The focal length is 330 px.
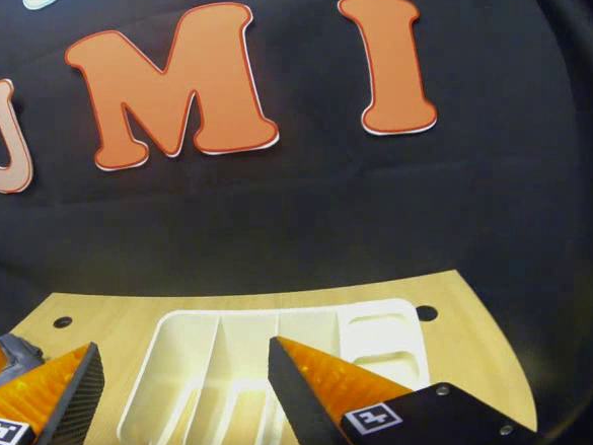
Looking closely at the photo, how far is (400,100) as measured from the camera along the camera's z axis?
0.519m

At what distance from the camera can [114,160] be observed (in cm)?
54.8

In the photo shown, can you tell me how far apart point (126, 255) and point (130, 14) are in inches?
23.57

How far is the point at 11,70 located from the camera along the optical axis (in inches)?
16.52

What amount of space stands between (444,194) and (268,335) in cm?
45.6

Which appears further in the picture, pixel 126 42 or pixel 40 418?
pixel 126 42

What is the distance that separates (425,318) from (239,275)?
0.427m

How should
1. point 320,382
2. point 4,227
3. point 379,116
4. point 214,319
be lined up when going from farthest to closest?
point 4,227 > point 379,116 > point 214,319 > point 320,382

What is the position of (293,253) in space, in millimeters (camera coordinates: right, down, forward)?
(-5, 73, 684)

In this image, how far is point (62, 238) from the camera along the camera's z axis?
642 mm

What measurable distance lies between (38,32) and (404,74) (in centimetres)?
71.8

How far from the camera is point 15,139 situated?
0.496 meters

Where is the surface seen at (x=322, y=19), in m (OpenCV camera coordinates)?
(0.081, -0.366, 0.445)

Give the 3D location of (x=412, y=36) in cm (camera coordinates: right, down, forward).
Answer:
(24.4, -34.5, 46.3)

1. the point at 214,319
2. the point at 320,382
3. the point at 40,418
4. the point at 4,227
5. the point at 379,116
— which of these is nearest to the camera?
the point at 40,418

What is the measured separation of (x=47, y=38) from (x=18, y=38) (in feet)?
0.292

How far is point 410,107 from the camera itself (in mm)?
526

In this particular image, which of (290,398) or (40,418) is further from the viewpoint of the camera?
(290,398)

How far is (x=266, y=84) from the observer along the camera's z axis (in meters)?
0.493

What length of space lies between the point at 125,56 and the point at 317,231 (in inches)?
20.59

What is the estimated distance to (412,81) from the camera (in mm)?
502

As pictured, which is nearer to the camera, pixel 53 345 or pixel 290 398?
pixel 290 398

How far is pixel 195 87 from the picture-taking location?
1.594 feet
